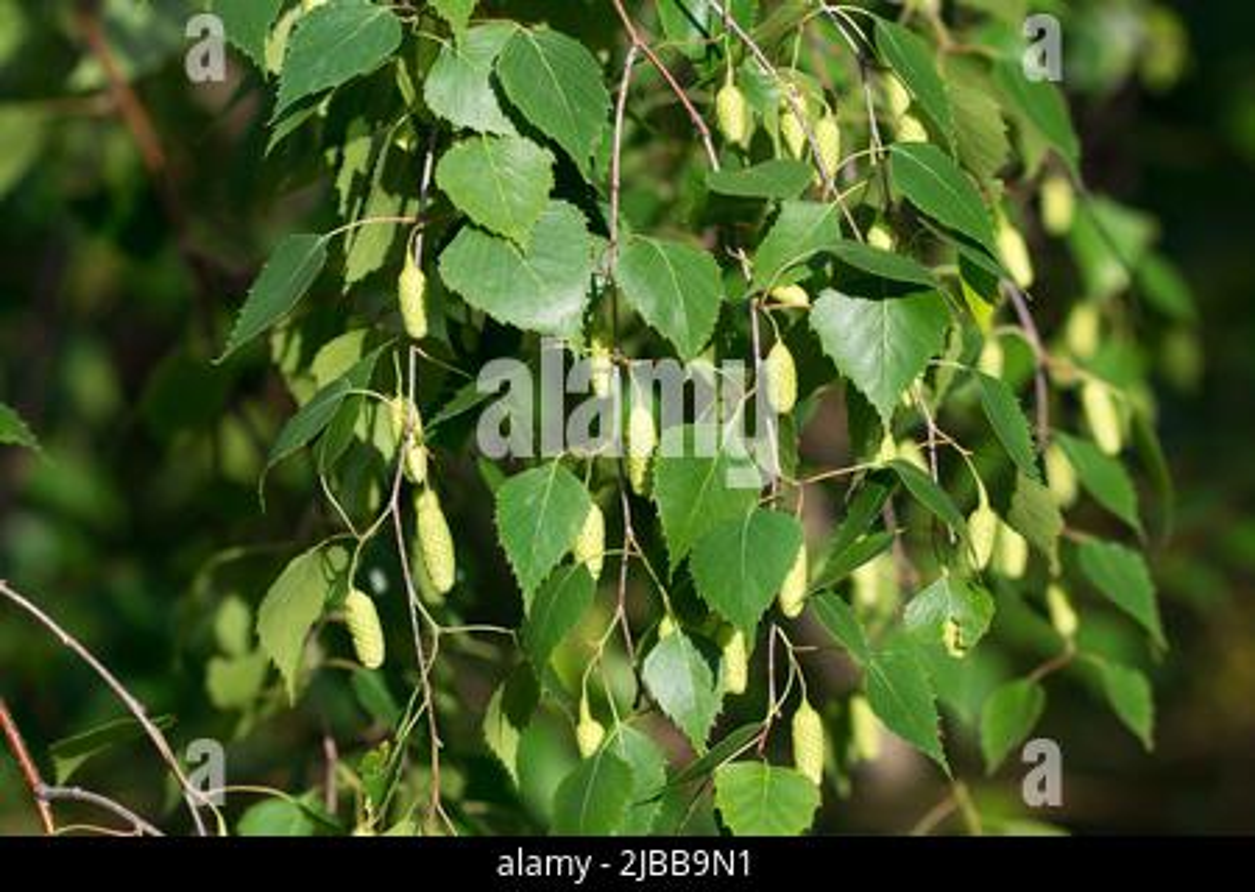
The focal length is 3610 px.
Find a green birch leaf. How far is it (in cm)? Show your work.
Position in the image: (525, 271)
Opposite edges: (442, 274), (592, 271)
Span in pixels = √((592 − 442)² + (274 − 271)²) = 150 px
Real span ≈ 3.6 cm
Depth = focal length × real span ÷ span in pixels = 3610 × 3.6 ÷ 150 = 86.6 cm
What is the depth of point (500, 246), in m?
0.863
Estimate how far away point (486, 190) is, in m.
0.857
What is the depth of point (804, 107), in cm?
91.4
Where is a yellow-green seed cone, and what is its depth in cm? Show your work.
Position in the image: (436, 542)
Opposite edges: (425, 489), (447, 592)
Span in pixels = √((447 − 425)² + (592 − 489)²) = 105 px
Real span ≈ 2.6 cm
Depth = focal length × real span ÷ span in pixels = 3610 × 2.6 ÷ 105 = 89.4 cm
